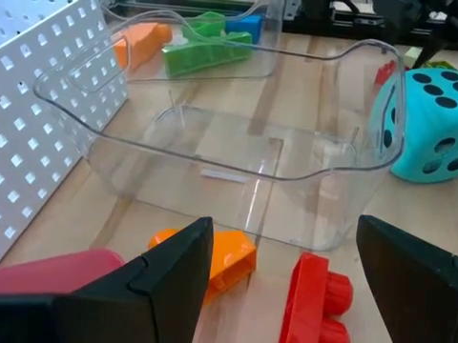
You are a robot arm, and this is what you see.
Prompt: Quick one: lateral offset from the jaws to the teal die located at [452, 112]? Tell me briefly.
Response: Approximately 143 millimetres to the right.

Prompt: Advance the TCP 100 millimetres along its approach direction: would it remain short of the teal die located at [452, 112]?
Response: Yep

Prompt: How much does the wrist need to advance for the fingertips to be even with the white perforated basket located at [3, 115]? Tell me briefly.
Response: Looks like 127 millimetres.

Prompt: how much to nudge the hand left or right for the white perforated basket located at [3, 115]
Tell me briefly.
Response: Roughly 198 millimetres to the left.

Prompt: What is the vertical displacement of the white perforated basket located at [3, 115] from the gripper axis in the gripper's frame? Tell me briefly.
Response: 20 millimetres up relative to the gripper axis.

